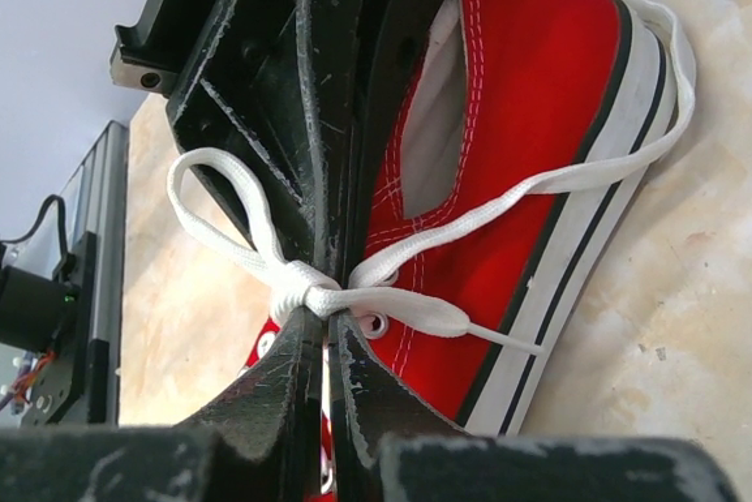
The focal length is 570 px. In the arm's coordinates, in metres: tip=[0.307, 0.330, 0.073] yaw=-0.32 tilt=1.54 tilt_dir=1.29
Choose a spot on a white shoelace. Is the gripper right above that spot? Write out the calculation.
White shoelace: at (304, 288)
Spot straight below the gripper: (325, 318)
Offset right in the picture ≈ 0.007 m, after correcting for the viewing angle (in raw pixels, the point is left of the landing spot)
Offset up in the picture ≈ 0.000 m
Picture right, in the arm's axes = (cos(yaw), sin(yaw)) = (cos(-0.32), sin(-0.32)) = (0.949, -0.315)
Picture up, in the arm's axes = (-sin(yaw), cos(yaw)) = (0.315, 0.949)
Move = offset right * picture right + offset up * picture up = 0.007 * (0.949, -0.315) + 0.000 * (0.315, 0.949) = (0.007, -0.002) m
Target = tip + move = (0.307, 0.330) + (0.007, -0.002) = (0.314, 0.328) m
Length of the move = sqrt(0.007^2 + (-0.002)^2) = 0.007 m
Lined up (within 0.02 m)? 0.007 < 0.02, so yes
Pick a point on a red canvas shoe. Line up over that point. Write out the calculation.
Red canvas shoe: at (549, 106)
Spot straight below the gripper: (325, 318)
Offset right in the picture ≈ 0.066 m
Offset up in the picture ≈ 0.047 m
Picture right, in the arm's axes = (cos(yaw), sin(yaw)) = (cos(-0.32), sin(-0.32)) = (0.949, -0.315)
Picture up, in the arm's axes = (-sin(yaw), cos(yaw)) = (0.315, 0.949)
Move = offset right * picture right + offset up * picture up = 0.066 * (0.949, -0.315) + 0.047 * (0.315, 0.949) = (0.077, 0.024) m
Target = tip + move = (0.307, 0.330) + (0.077, 0.024) = (0.384, 0.354) m
Length of the move = sqrt(0.077^2 + 0.024^2) = 0.081 m
Lined up before moving (within 0.02 m)? 0.081 >= 0.02, so no
